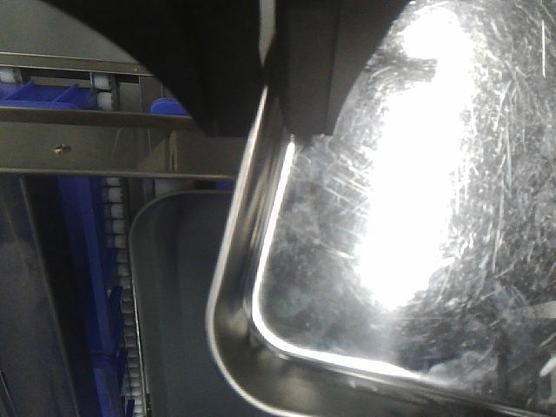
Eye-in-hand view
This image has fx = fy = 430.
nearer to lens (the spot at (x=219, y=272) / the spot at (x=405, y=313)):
the spot at (x=219, y=272)
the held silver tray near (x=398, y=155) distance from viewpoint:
144 mm
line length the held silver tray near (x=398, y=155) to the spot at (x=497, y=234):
47 mm
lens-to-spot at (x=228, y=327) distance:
148 mm
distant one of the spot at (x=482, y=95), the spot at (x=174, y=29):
the spot at (x=482, y=95)
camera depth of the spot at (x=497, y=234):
154 mm
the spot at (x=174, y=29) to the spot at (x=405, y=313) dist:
127 mm
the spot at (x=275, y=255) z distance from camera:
154 mm
